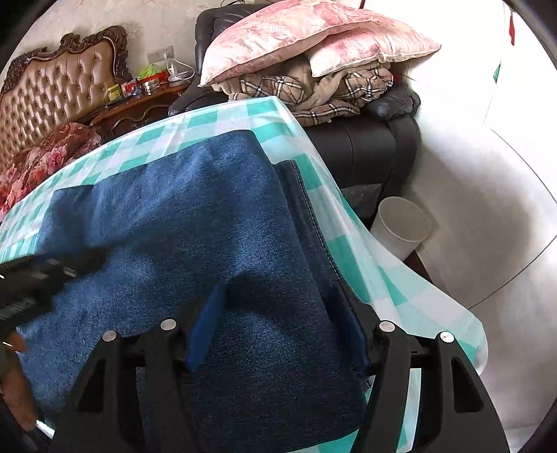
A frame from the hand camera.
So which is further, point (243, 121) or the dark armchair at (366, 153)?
the dark armchair at (366, 153)
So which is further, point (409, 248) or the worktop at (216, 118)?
point (409, 248)
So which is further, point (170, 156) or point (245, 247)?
point (170, 156)
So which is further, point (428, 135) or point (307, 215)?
point (428, 135)
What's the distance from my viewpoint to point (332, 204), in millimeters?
roughly 182 mm
